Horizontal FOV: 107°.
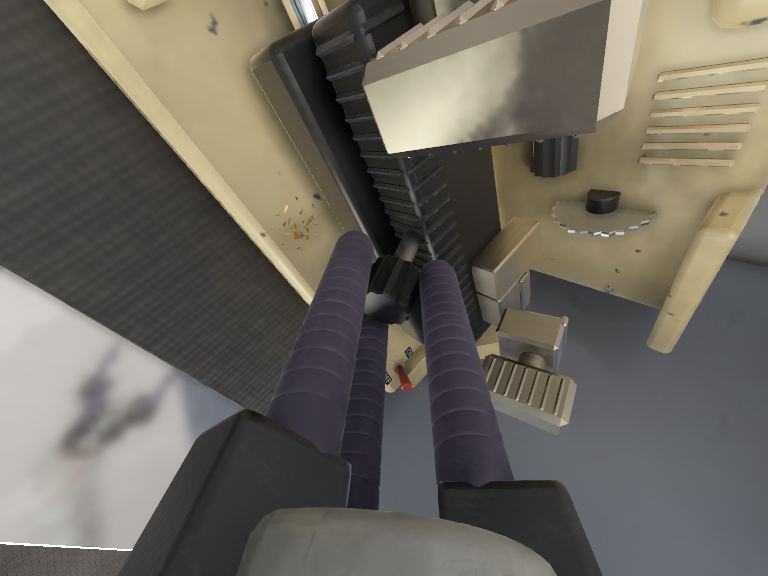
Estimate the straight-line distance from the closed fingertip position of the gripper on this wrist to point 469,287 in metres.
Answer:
0.07

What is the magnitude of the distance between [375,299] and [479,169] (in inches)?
3.58

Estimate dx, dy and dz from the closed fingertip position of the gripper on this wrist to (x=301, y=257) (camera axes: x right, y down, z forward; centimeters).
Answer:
(-5.4, -1.2, 3.7)

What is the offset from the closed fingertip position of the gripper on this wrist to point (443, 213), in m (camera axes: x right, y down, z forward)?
(0.028, -0.031, 0.003)

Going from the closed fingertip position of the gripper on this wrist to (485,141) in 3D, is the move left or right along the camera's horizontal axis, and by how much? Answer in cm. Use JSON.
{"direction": "right", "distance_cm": 1.7}

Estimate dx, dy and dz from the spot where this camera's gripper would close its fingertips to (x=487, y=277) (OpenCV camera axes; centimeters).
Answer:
(6.0, 0.1, 3.0)

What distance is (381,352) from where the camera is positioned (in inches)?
4.77

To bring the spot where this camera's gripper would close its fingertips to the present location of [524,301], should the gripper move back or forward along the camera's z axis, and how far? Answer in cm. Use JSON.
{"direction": "forward", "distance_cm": 5.9}

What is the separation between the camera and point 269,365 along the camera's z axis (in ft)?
0.78

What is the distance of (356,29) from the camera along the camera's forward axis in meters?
0.09

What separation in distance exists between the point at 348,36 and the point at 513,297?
165 mm

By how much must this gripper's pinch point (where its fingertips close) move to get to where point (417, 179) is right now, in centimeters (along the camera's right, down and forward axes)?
(1.2, -4.1, -1.6)

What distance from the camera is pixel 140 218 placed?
0.505 ft

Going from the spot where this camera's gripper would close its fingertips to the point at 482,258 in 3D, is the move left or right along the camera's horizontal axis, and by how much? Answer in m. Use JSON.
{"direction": "right", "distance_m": 0.058}

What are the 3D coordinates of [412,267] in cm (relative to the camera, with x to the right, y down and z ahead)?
(1.3, -0.9, 12.8)

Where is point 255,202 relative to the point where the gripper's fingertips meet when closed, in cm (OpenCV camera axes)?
(-7.1, -3.8, 0.9)

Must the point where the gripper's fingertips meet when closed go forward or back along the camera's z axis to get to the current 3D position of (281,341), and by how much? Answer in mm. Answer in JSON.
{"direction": "forward", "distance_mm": 96}

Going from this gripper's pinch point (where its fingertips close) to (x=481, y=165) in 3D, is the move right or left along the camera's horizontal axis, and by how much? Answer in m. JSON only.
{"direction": "right", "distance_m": 0.049}

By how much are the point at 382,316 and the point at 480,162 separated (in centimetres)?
9.5

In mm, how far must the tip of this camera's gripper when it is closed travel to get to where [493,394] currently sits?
86
